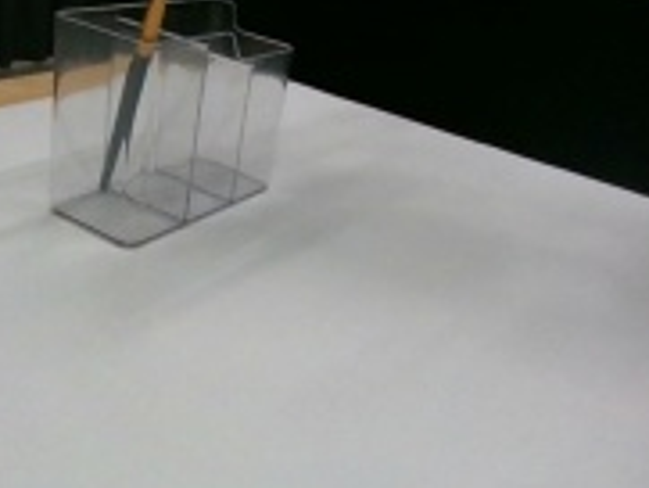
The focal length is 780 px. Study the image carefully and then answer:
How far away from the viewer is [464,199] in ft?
1.703

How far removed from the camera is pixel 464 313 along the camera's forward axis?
1.252 feet

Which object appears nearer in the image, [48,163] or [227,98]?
[227,98]

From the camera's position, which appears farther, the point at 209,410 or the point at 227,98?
the point at 227,98

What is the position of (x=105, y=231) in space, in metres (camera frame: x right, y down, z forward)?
(-0.109, -0.006, 0.379)

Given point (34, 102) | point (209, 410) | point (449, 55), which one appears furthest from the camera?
point (449, 55)

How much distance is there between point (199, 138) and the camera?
39.1cm

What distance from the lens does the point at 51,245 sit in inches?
14.35

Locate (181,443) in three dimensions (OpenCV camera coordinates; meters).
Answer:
(-0.049, 0.068, 0.263)

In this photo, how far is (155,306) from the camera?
335 millimetres

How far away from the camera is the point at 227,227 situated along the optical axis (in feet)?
1.363

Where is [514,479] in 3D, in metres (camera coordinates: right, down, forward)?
(0.066, 0.083, 0.281)

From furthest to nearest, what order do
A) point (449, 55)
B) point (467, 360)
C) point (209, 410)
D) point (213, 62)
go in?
point (449, 55) → point (213, 62) → point (467, 360) → point (209, 410)

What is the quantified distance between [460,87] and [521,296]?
0.550 meters

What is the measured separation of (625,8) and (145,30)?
0.575 metres

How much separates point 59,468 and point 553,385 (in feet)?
0.682

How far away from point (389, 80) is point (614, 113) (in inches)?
11.64

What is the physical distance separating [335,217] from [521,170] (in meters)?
0.204

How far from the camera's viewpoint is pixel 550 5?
82.2 centimetres

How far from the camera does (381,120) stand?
25.51 inches

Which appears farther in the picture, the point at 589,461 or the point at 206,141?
the point at 206,141

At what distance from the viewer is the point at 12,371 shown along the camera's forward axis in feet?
0.909

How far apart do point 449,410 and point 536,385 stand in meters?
0.050
